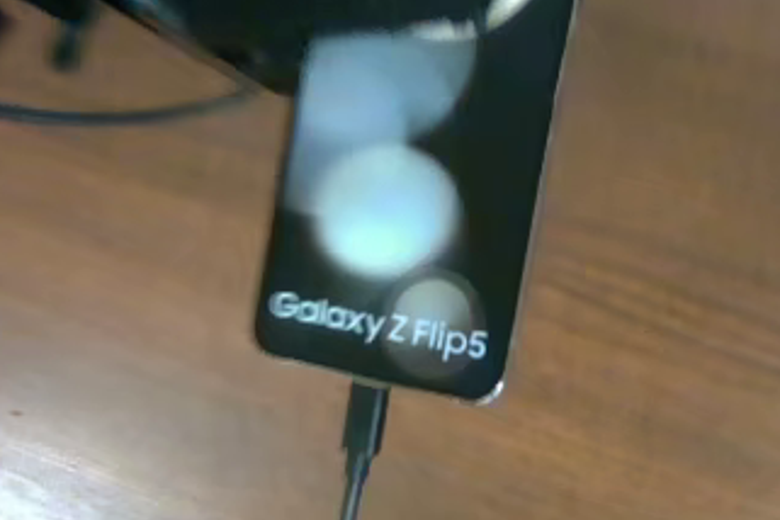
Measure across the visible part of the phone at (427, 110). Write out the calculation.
Real size ≈ 6.7 cm
Endpoints: (301, 85), (548, 135)
Size in the image = √((548 − 301)² + (135 − 85)²) = 252 px
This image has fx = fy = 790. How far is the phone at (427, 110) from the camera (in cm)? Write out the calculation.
Distance from the camera = focal length × real size / size in the image = 790 × 6.7 / 252 = 21.0 cm
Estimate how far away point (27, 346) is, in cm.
46.4
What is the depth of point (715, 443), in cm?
39.1
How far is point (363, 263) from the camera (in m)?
0.203
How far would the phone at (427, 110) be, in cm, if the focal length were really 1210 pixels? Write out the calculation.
Distance from the camera = focal length × real size / size in the image = 1210 × 6.7 / 252 = 32.2 cm
